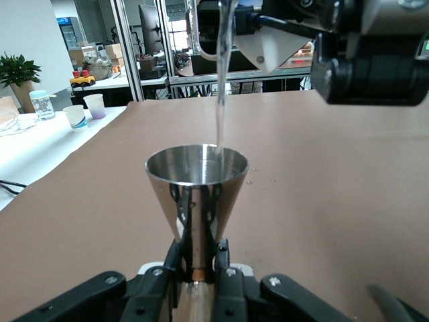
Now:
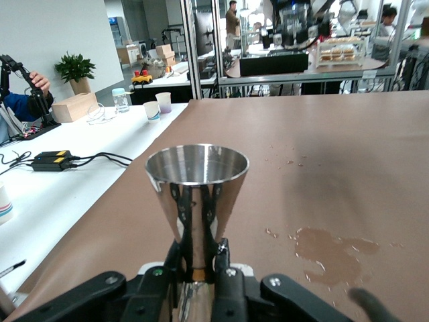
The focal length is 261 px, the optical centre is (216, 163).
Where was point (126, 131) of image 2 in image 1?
[40, 143]
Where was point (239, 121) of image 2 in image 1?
[182, 125]
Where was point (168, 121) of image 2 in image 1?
[97, 128]
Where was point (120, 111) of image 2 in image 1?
[43, 118]
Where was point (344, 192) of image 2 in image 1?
[306, 221]
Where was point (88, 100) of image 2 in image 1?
[1, 105]
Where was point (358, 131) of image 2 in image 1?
[321, 133]
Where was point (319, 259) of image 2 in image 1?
out of view
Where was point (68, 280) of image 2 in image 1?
out of view
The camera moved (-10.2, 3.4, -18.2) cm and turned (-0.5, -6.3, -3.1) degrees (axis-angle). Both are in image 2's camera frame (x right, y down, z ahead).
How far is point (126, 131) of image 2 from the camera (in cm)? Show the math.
Match in image 1: (40, 143)
Lens distortion: small
With the camera's turn undone = (40, 143) rotated by (0.5, 6.3, 3.1) degrees = (80, 134)
Parallax in x = 80 - 126 = -46 px
Pixels from centre = 80 - 216 = -136 px
Depth = (focal length · move right - pixels from centre · move ahead) / parallax = (261 · (-10.2) - (-136) · (-18.2)) / (-46) = (-2662.2 - 2475.2) / (-46) = -5137.4 / (-46) = 111.7 cm
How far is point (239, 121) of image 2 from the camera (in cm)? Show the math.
Match in image 1: (182, 125)
Lens distortion: small
With the camera's turn undone = (182, 125) rotated by (0.5, 6.3, 3.1) degrees = (213, 122)
Parallax in x = 213 - 239 = -26 px
Pixels from centre = 213 - 216 = -3 px
Depth = (focal length · move right - pixels from centre · move ahead) / parallax = (261 · (-10.2) - (-3) · (-18.2)) / (-26) = (-2662.2 - 54.6) / (-26) = -2716.8 / (-26) = 104.5 cm
